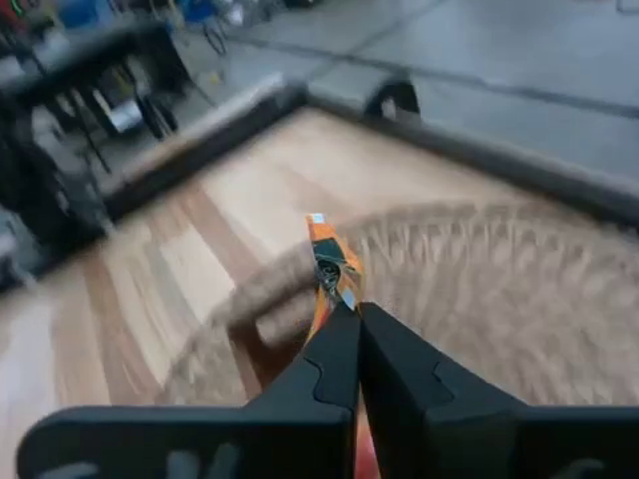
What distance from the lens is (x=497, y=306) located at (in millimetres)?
276

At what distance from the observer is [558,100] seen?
189.3 centimetres

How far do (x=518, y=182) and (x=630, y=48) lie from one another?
7.341 ft

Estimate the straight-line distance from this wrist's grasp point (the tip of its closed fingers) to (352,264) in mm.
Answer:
15

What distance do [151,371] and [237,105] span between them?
456 millimetres

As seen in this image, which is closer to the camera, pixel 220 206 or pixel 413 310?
pixel 413 310

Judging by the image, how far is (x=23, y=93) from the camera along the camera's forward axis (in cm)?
76.9

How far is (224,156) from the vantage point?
23.17 inches

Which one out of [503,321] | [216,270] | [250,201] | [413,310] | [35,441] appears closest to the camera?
[35,441]

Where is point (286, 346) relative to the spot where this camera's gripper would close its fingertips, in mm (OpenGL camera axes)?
(-30, -47, -158)

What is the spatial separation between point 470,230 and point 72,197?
1.543 feet

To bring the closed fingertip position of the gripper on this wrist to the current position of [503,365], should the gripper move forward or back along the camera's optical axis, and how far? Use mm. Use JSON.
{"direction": "forward", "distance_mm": 139}

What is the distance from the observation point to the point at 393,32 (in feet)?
10.526

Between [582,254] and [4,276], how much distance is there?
23.36 inches

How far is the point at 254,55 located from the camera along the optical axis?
148.34 inches

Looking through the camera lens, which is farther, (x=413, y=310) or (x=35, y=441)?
(x=413, y=310)

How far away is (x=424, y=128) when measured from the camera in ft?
1.474

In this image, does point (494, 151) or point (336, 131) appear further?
point (336, 131)

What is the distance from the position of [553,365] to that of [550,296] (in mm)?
49

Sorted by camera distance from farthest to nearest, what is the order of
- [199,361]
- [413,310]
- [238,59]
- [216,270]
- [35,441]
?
1. [238,59]
2. [216,270]
3. [199,361]
4. [413,310]
5. [35,441]

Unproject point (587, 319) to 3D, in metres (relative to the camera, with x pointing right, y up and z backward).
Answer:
(0.155, -0.047, -0.250)

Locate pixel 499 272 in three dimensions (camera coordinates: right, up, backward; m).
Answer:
(0.123, -0.022, -0.295)

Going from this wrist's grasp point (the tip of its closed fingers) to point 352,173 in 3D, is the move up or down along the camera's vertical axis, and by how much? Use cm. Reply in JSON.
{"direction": "up", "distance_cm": 8.8}

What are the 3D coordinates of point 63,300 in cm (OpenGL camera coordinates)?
(-27.8, -6.6, -46.4)

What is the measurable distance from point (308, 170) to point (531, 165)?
0.763 ft

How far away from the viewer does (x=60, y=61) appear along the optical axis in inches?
31.28

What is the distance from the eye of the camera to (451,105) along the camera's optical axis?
2168mm
